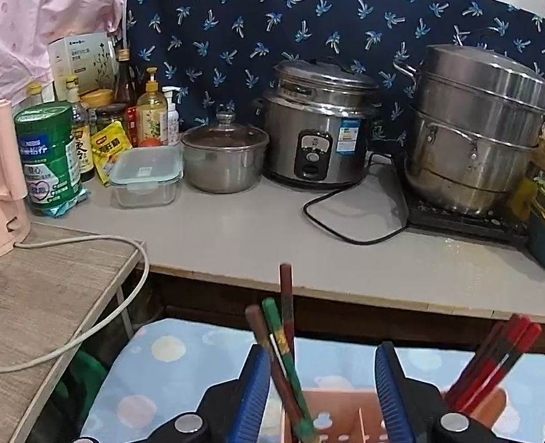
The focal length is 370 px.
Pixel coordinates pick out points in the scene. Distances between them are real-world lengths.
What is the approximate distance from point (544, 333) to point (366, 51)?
0.818 metres

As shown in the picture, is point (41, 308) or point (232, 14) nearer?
point (41, 308)

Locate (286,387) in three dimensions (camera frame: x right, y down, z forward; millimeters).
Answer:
(8, 112, 234)

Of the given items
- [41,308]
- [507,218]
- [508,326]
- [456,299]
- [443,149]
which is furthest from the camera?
[507,218]

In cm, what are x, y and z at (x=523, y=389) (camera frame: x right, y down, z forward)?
(34.5, 23.0, 38.6)

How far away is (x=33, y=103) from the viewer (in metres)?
0.691

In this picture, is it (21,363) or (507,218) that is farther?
(507,218)

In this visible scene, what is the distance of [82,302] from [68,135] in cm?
36.1

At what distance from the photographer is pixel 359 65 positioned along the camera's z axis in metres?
0.904

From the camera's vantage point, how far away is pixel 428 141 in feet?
2.145

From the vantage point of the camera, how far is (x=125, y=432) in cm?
33.9

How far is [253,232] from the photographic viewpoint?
25.47 inches

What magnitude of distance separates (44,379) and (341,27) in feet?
3.139

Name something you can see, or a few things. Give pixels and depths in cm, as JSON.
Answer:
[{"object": "steel steamer", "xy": [476, 131], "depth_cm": 57.9}, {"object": "small lidded pot", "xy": [224, 161], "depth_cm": 73.4}, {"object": "rice cooker", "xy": [317, 131], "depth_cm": 72.6}]

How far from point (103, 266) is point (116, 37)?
0.825m

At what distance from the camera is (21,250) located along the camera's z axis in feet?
1.687

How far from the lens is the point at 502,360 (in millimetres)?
208

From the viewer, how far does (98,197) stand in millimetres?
735
